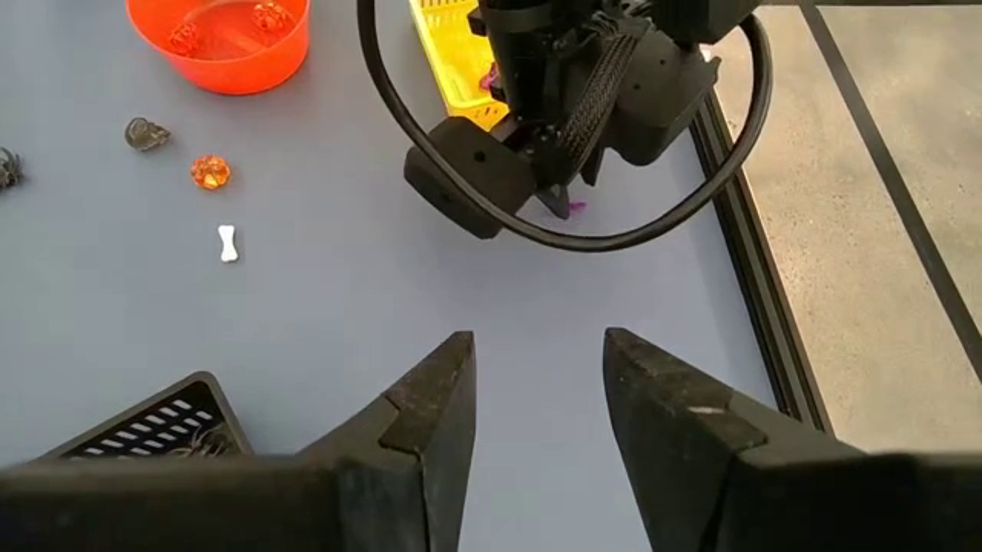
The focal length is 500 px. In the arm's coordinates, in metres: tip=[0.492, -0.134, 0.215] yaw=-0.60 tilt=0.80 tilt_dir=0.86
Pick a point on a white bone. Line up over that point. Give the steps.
White bone: pixel (226, 230)
Where the gripper would land: (463, 451)
Error right in the picture ≈ -0.160 m
Error up in the picture ≈ 0.133 m
Picture right, in the arm's axes = (cos(yaw), sin(yaw)) = (cos(-0.60), sin(-0.60)) = (0.825, -0.565)
Picture up, in the arm's axes = (-sin(yaw), cos(yaw)) = (0.565, 0.825)
Move = error right · picture right + error up · picture up = -0.160 · (0.825, -0.565) + 0.133 · (0.565, 0.825) = (-0.057, 0.200) m
Target = tip + move = (0.492, -0.134) + (-0.057, 0.200) = (0.435, 0.066) m
Distance to move = √((-0.057)² + 0.200²) = 0.208 m
Lined up already (within 0.02 m)? 0.208 ≥ 0.02, so no
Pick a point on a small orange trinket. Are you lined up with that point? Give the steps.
Small orange trinket: pixel (209, 167)
Where the gripper would land: (463, 451)
Error right in the picture ≈ -0.177 m
Error up in the picture ≈ 0.176 m
Picture right, in the arm's axes = (cos(yaw), sin(yaw)) = (cos(-0.60), sin(-0.60)) = (0.825, -0.565)
Picture up, in the arm's axes = (-sin(yaw), cos(yaw)) = (0.565, 0.825)
Move = error right · picture right + error up · picture up = -0.177 · (0.825, -0.565) + 0.176 · (0.565, 0.825) = (-0.047, 0.245) m
Target = tip + move = (0.492, -0.134) + (-0.047, 0.245) = (0.445, 0.111) m
Distance to move = √((-0.047)² + 0.245²) = 0.249 m
Lined up (within 0.02 m)? 0.249 ≥ 0.02, so no
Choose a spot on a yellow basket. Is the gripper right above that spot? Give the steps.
Yellow basket: pixel (458, 51)
Where the gripper would land: (463, 451)
Error right in the picture ≈ -0.013 m
Error up in the picture ≈ 0.301 m
Picture right, in the arm's axes = (cos(yaw), sin(yaw)) = (cos(-0.60), sin(-0.60)) = (0.825, -0.565)
Picture up, in the arm's axes = (-sin(yaw), cos(yaw)) = (0.565, 0.825)
Move = error right · picture right + error up · picture up = -0.013 · (0.825, -0.565) + 0.301 · (0.565, 0.825) = (0.159, 0.256) m
Target = tip + move = (0.492, -0.134) + (0.159, 0.256) = (0.651, 0.122) m
Distance to move = √(0.159² + 0.256²) = 0.301 m
Lined up (within 0.02 m)? 0.301 ≥ 0.02, so no
